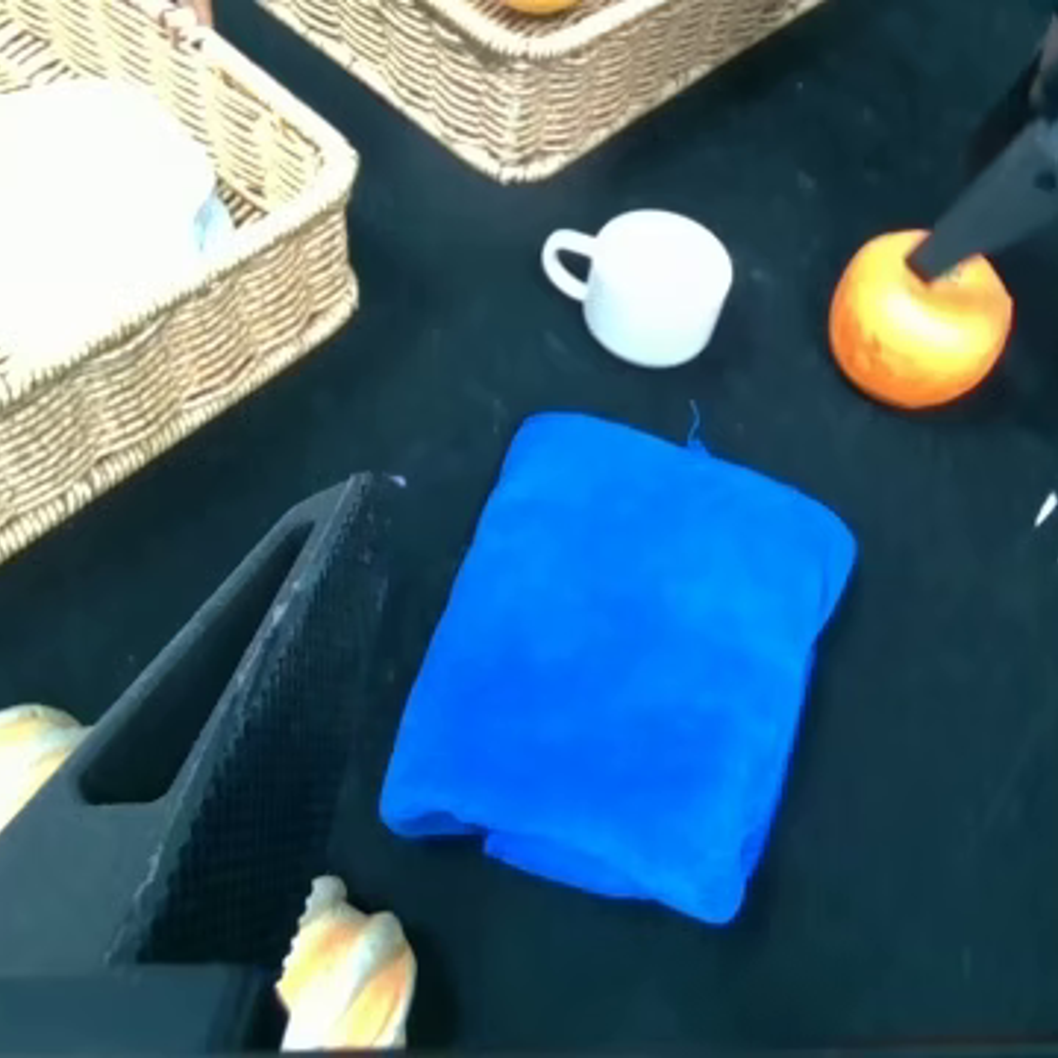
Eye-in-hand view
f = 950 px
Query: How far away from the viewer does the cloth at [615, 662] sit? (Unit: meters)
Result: Roughly 0.288 m from the viewpoint.
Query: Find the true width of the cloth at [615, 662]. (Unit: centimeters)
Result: 11.8 cm wide.
